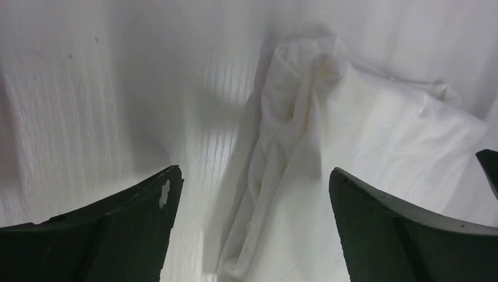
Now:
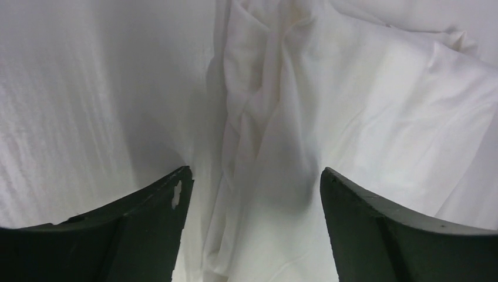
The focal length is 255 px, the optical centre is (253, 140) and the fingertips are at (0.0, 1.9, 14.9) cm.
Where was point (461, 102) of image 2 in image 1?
[445, 142]
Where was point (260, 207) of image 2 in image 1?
[280, 219]
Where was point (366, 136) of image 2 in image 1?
[367, 165]
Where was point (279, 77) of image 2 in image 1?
[305, 114]
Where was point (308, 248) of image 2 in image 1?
[315, 257]
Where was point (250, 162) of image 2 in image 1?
[275, 180]
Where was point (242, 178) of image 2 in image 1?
[265, 194]
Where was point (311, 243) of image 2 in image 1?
[319, 252]
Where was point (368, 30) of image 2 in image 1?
[376, 83]
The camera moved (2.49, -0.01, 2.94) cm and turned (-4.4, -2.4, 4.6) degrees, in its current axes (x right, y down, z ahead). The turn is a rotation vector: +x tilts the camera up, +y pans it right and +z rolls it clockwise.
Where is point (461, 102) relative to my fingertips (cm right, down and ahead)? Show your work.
Match in image 1: (445, 142)
Lens distortion: small
With the camera's turn undone = (445, 142) rotated by (4.4, 2.4, -4.6) degrees = (462, 106)
Shift in y = 106 − 102 = 4 px, too small to triangulate
Estimated depth ≈ 20.1 cm
Right of the camera ≈ 16.7 cm
Down from the camera ≈ -3.1 cm
Offset = (right, down, depth) − fingertips = (16.7, -3.1, 20.1) − (0.0, 1.9, 14.9) = (16.7, -5.0, 5.2) cm
Between the fingers? no
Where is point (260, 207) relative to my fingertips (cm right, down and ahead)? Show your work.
Match in image 1: (280, 219)
Lens distortion: small
With the camera's turn undone = (280, 219) rotated by (4.4, 2.4, -4.6) degrees = (296, 196)
Shift in x = 296 − 260 = 36 px
Pixels from centre = 296 − 253 = 43 px
Depth = (focal length × move right − pixels from centre × move ahead) / shift = (255 × 2.49 − 43 × 2.94) / 36 = (634.95 − 126.42) / 36 = 508.53 / 36 = 14.1 cm
Right of the camera = (x − centre x) × depth / focal length = (260 − 253) × 14.1 / 255 = 0.4 cm
Down from the camera = (y − centre y) × depth / focal length = (207 − 140) × 14.1 / 255 = 3.7 cm
Offset = (right, down, depth) − fingertips = (0.4, 3.7, 14.1) − (0.0, 1.9, 14.9) = (0.4, 1.8, -0.8) cm
Between the fingers? yes
